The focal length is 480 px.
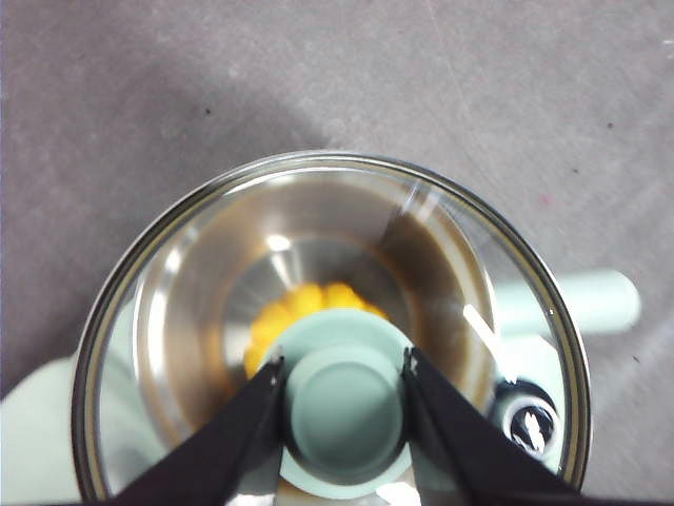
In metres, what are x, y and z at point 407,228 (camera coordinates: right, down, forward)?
(0.023, -0.009, 0.174)

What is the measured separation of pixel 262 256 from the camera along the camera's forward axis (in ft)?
0.56

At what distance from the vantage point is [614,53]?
411mm

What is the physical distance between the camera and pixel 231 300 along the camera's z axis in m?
0.17

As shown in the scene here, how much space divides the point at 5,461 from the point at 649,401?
0.41 m

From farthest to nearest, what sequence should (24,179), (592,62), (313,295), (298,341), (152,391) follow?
(592,62)
(24,179)
(313,295)
(152,391)
(298,341)

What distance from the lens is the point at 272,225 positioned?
0.17 m

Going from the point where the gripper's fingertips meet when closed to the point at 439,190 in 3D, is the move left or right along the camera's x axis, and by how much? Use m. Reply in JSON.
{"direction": "right", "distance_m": 0.032}

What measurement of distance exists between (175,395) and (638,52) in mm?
457

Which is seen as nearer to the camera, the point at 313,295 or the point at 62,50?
the point at 313,295

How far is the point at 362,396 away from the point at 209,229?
0.08 m

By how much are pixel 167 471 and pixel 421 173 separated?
4.78 inches

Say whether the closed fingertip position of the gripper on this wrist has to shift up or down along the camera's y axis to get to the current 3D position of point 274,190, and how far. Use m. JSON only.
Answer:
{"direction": "up", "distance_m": 0.051}

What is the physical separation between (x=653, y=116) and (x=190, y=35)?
1.271ft

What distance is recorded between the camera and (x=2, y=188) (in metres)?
0.35

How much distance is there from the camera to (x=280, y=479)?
0.431ft

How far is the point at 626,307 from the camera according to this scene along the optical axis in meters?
0.24

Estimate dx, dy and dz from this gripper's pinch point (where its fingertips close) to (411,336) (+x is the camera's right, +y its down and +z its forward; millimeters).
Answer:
(24, 2, 60)

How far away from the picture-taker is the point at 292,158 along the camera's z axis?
0.16 meters

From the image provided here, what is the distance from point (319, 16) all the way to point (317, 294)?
30.4 centimetres

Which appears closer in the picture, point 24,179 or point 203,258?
point 203,258

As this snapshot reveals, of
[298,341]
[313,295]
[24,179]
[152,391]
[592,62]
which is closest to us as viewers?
[298,341]

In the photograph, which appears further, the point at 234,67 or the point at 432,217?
the point at 234,67

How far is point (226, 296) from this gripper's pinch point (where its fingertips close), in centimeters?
6.3

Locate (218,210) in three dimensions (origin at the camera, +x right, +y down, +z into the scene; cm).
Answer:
(-4.2, -1.4, 15.8)

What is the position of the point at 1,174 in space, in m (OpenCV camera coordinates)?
(-0.253, -0.058, 0.354)

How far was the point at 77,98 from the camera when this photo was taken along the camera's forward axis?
0.37 meters
